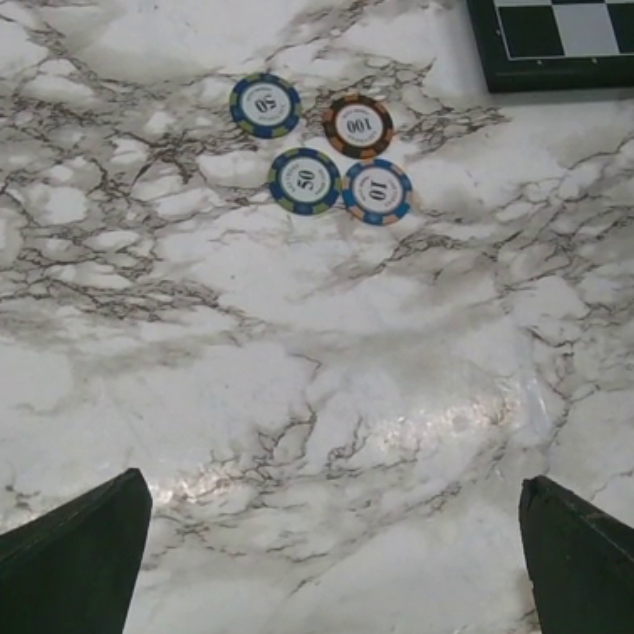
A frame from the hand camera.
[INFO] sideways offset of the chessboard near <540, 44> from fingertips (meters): right by 0.11
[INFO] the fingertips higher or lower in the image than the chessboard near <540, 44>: lower
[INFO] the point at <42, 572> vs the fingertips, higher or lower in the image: lower
